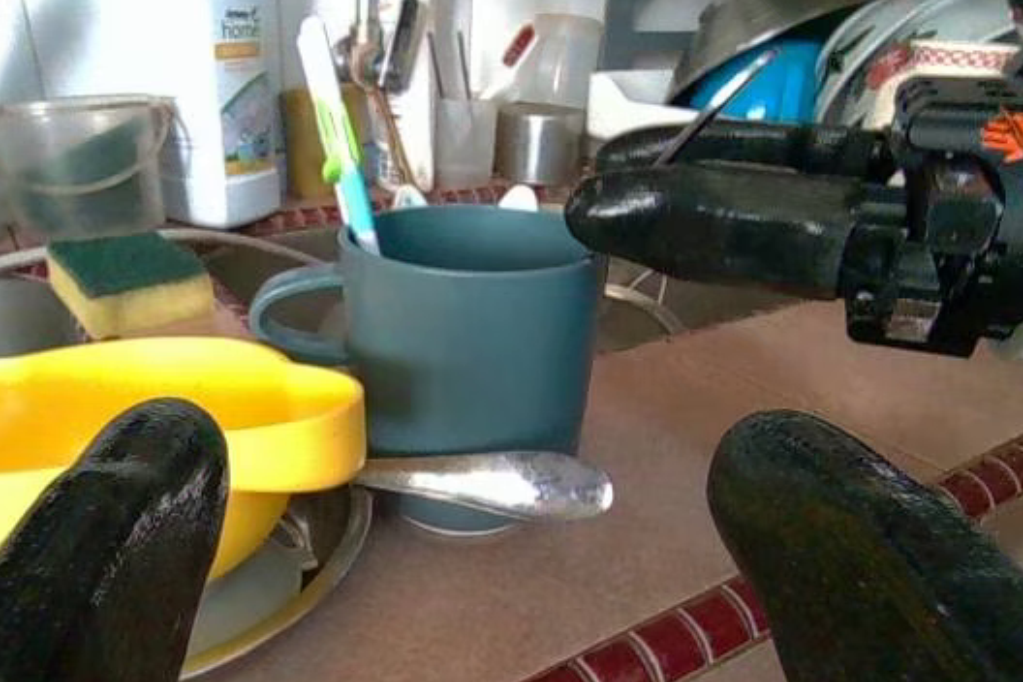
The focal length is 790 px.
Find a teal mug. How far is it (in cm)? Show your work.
Position in the image: (469, 341)
Edge pixels: (254, 330), (593, 330)
Apparent span = 593 − 254 = 339 px
Physical span ≈ 10.3 cm
Depth = focal length × physical span / apparent span = 790 × 10.3 / 339 = 24.0 cm
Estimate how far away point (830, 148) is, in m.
0.217
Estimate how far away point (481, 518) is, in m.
0.253
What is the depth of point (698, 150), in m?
0.228
